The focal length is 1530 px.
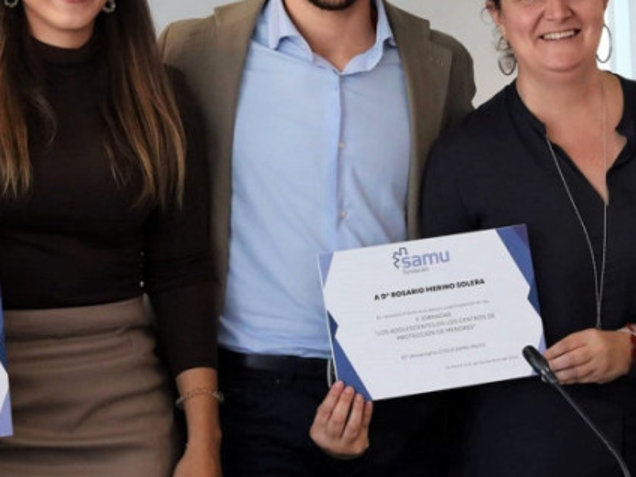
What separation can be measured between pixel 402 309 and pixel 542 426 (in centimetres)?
36

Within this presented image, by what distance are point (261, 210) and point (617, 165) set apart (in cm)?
69

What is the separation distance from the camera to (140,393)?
282 cm

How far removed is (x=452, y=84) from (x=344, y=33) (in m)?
0.28

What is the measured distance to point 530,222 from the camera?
2907 mm

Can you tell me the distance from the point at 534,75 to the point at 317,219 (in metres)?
0.51

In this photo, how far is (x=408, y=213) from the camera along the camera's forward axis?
308cm

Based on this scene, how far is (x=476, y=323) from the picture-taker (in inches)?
108

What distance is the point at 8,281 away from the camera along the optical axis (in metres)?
2.70

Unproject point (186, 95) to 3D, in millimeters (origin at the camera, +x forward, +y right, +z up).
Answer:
(2980, -256, 279)

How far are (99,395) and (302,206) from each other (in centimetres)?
57

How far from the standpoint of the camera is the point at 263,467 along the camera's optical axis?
2.94m

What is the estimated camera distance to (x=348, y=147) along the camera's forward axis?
10.1 feet

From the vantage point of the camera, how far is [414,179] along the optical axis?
10.1 feet

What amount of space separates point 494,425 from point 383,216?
1.56ft

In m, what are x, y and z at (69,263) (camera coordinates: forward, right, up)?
(2.72, -0.44, -0.04)

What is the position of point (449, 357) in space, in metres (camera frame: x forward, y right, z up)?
(2.72, 0.23, -0.21)

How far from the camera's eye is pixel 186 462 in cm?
277
